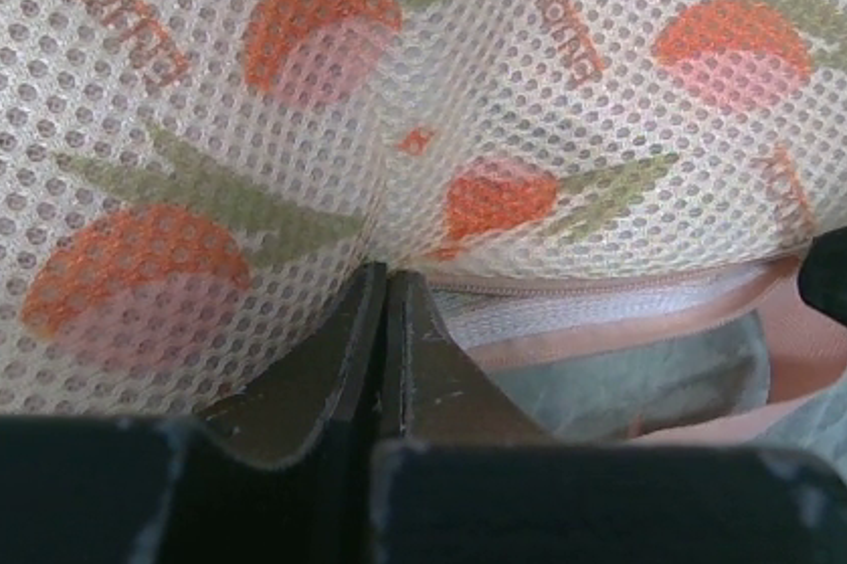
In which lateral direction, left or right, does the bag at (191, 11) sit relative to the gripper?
left
